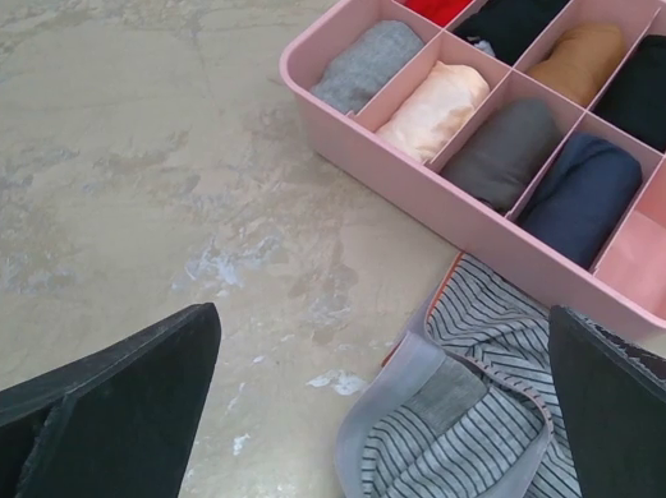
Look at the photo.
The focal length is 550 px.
Question: To keep away from the cloth @ <494, 167>, should the gripper head left or head right?
Answer: Left

Question: Considering the location of the cloth @ <494, 167>, what displacement along the camera's left/right, up/down and forward/back would the pink tray @ <651, 289> need to reach it? I need it in mm. A rough figure will do.
Answer: Left by 117 millimeters, up by 84 millimeters, back by 30 millimeters

